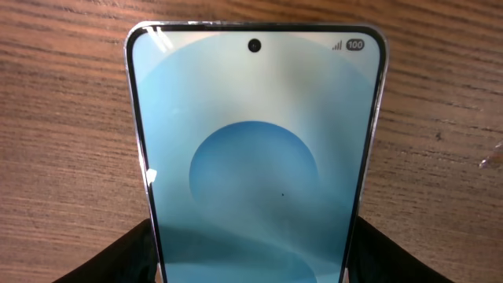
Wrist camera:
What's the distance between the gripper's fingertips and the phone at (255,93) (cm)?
5.4
